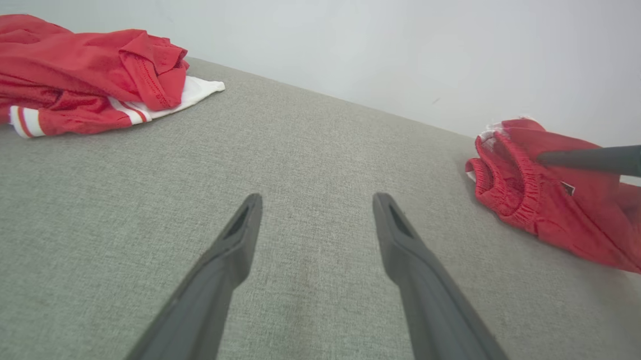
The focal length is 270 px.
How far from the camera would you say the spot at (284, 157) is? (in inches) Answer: The camera is 10.3 in from the spot at (284, 157).
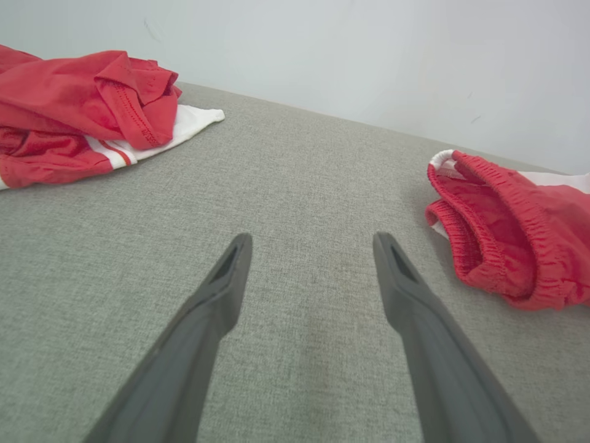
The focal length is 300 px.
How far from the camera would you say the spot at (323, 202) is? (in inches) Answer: The camera is 9.1 in from the spot at (323, 202).
